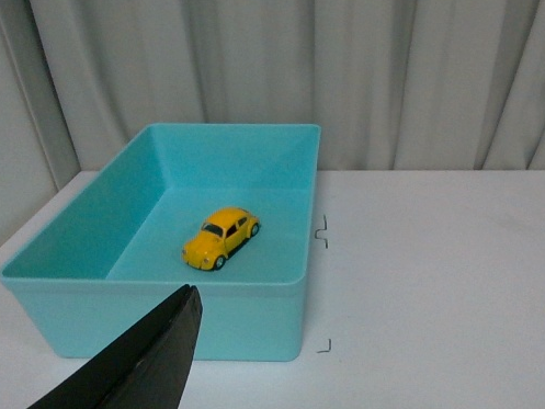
i need the depth for the yellow beetle toy near 222,239
(a) 67 cm
(b) 47 cm
(c) 96 cm
(b) 47 cm

Compared with the jaws, is the yellow beetle toy near 222,239 on the left or the right?
(a) left
(b) right
(a) left

